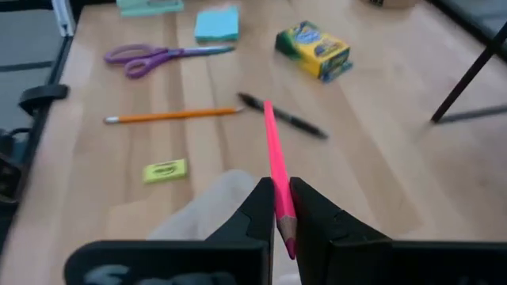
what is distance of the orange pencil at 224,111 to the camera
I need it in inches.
Approx. 13.8 in.
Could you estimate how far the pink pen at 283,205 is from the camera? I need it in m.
Approx. 0.090 m.
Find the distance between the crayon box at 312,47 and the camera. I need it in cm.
Approx. 39.8 cm.
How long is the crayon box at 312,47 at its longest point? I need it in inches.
Approx. 4.6 in.
